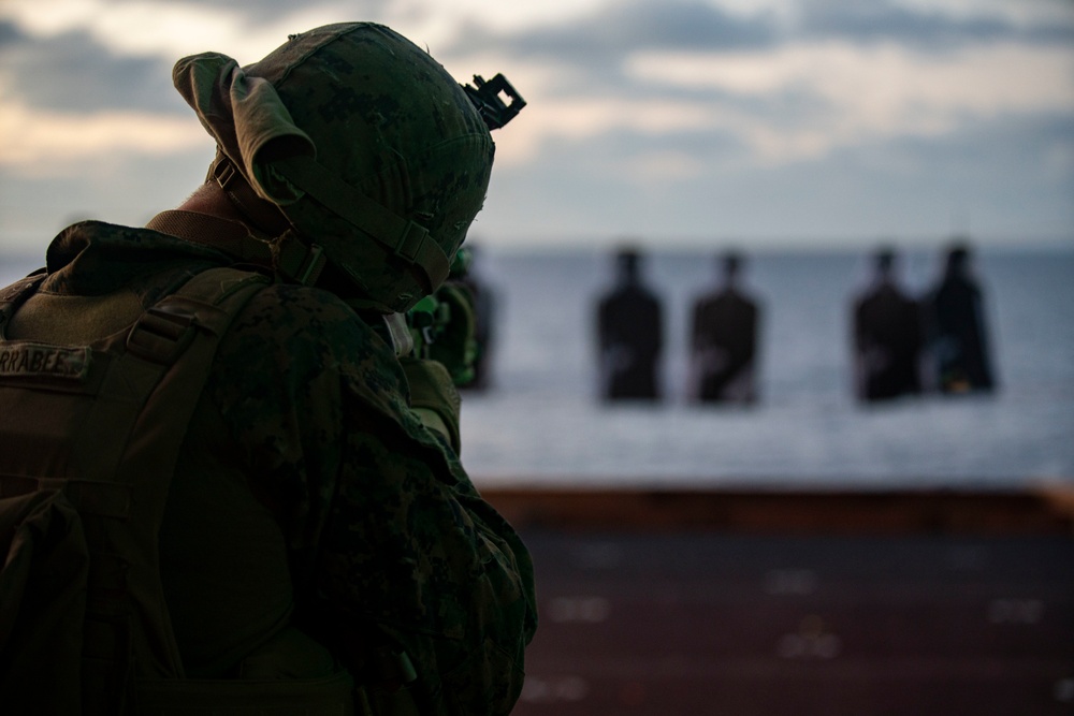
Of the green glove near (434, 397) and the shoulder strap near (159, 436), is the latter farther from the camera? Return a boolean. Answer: false
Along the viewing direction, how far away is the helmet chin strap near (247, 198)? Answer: around 170.9 centimeters
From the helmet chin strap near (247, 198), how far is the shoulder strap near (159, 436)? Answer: around 26.1 centimeters
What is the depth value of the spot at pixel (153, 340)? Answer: around 157.7 centimeters
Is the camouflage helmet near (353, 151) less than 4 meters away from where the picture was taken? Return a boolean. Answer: true
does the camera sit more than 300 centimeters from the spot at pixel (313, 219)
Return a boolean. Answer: false
